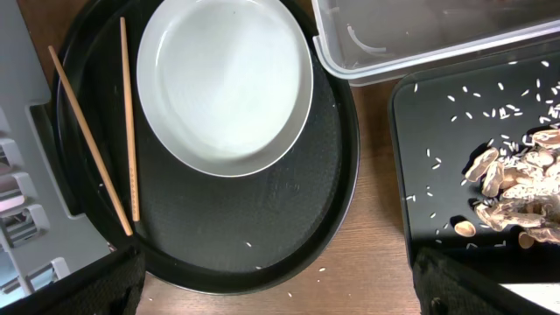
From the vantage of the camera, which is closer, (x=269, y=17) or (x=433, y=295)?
(x=433, y=295)

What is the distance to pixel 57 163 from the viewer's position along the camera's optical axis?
0.35 meters

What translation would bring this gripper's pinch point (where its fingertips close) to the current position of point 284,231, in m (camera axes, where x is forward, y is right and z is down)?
(0.222, 0.008, 0.049)

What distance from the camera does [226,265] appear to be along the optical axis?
1.151ft

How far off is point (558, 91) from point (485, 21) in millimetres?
81

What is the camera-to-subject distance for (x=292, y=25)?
0.26 m

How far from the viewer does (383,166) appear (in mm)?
277

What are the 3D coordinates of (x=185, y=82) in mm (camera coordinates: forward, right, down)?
(306, -99, -80)

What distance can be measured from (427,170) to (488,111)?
70 millimetres

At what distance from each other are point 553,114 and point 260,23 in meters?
0.26

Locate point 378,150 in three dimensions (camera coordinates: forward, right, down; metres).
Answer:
(0.275, 0.098, -0.006)

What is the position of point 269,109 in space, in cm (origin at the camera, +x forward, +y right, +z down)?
(29.0, -0.9, -4.8)

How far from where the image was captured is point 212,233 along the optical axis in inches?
13.60

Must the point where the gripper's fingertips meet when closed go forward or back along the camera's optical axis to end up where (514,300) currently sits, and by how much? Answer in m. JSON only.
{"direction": "back", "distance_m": 0.034}

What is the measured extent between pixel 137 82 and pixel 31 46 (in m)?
0.17

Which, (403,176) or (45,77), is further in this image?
(45,77)

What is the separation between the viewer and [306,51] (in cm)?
26.0

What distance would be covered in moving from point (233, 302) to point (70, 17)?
400 millimetres

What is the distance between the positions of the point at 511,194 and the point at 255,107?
246 mm

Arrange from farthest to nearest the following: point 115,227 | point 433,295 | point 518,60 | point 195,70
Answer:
point 115,227 > point 195,70 > point 518,60 > point 433,295

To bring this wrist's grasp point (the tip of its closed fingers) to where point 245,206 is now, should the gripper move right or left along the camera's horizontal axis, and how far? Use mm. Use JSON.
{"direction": "left", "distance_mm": 36}

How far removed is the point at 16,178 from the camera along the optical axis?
31.6cm

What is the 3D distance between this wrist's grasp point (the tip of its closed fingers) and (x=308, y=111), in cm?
19.0

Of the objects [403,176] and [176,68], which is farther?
[176,68]

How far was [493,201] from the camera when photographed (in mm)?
253

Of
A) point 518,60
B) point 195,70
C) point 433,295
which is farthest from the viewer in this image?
point 195,70

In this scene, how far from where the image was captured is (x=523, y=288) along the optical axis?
0.804 ft
